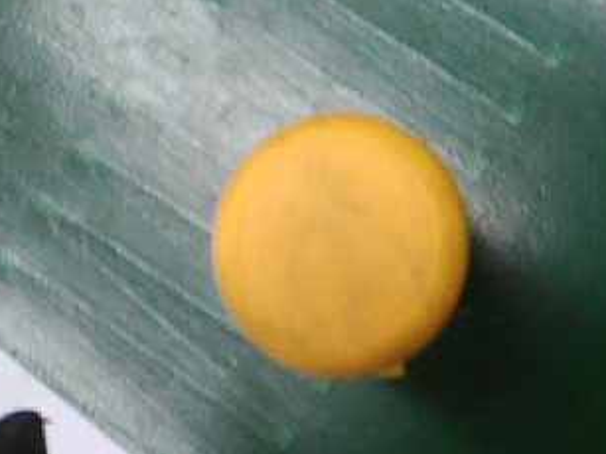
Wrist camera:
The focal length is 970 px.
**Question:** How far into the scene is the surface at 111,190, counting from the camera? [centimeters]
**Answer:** Roughly 22.5 centimeters from the viewpoint.

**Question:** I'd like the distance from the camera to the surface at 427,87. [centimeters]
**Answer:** It's 21.5 centimeters away.

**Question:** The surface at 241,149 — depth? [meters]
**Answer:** Maybe 0.221 meters.

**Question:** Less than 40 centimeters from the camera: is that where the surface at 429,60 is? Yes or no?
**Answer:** yes

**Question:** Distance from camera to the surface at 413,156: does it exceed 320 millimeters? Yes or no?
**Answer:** no

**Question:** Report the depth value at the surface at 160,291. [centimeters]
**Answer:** 22.2 centimeters, roughly.

